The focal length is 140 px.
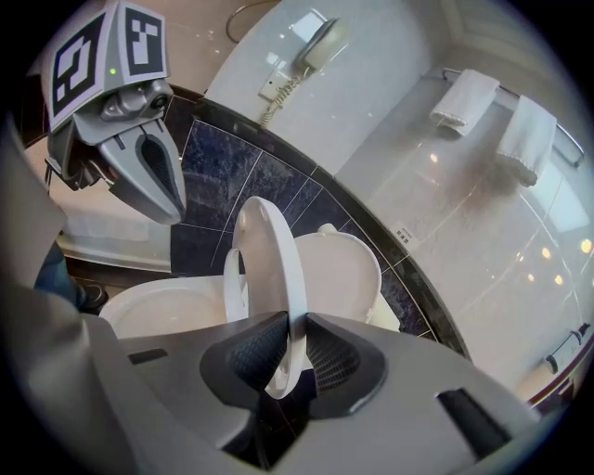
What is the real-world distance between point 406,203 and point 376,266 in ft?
0.916

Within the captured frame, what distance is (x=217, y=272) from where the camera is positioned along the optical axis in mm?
852

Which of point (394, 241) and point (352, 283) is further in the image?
point (394, 241)

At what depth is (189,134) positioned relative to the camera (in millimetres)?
285

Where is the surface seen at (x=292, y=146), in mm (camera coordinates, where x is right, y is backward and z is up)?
(-17, -444, 347)

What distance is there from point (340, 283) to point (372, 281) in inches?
3.05

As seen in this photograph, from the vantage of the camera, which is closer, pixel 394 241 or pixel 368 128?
pixel 394 241

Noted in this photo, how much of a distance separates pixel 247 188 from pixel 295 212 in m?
0.285

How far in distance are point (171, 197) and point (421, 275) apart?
0.555m

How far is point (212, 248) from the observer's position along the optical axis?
26.43 inches

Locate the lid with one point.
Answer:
[338, 269]

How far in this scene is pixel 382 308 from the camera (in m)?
0.340

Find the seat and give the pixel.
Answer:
(269, 269)

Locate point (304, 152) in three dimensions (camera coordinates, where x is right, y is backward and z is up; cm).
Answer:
(2.7, -48.0, 34.5)

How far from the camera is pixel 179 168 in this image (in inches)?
5.12

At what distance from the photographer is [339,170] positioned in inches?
23.36

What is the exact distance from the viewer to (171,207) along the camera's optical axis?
107mm

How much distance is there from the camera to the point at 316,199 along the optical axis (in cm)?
68.1

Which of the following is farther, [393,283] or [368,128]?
[368,128]
